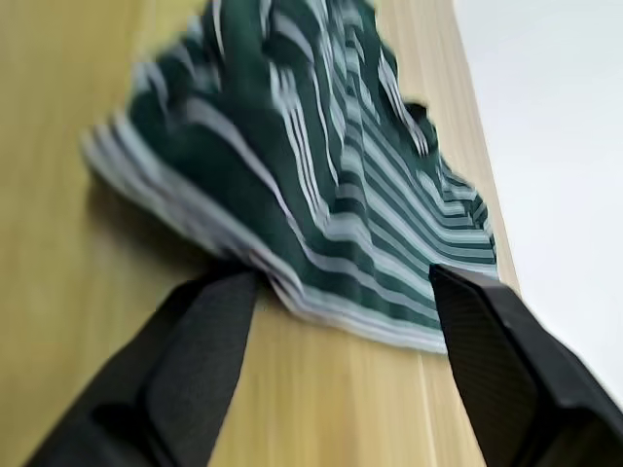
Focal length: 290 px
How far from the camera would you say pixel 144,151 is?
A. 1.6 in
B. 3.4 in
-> B
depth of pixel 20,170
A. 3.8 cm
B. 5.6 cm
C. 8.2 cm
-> C
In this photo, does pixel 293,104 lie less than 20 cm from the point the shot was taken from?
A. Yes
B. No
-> A
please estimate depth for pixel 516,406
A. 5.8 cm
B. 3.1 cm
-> A
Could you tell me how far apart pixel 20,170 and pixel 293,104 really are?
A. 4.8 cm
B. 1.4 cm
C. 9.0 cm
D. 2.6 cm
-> C
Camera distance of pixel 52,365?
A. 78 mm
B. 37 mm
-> A
